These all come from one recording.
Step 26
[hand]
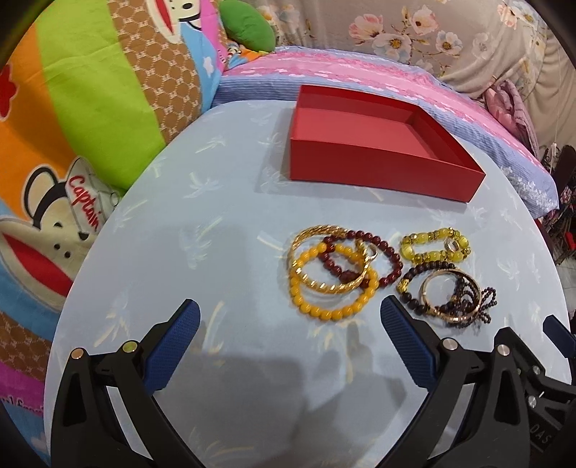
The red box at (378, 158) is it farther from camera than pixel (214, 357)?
yes
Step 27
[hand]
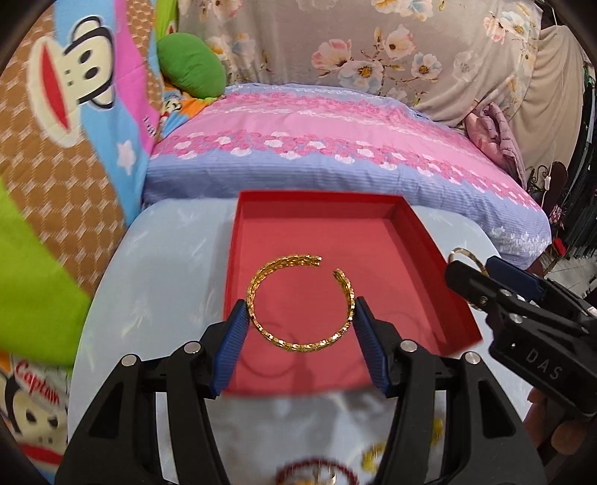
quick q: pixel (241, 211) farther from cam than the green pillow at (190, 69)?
no
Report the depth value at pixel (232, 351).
8.3cm
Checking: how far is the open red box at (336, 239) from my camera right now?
30.7cm
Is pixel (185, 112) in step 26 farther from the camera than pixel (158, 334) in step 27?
yes
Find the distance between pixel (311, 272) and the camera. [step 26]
16.4cm
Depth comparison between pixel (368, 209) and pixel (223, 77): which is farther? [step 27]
pixel (223, 77)
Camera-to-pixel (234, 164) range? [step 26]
24.8cm
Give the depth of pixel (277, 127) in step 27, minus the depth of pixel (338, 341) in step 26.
36.6cm
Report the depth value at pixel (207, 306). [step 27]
22.4cm
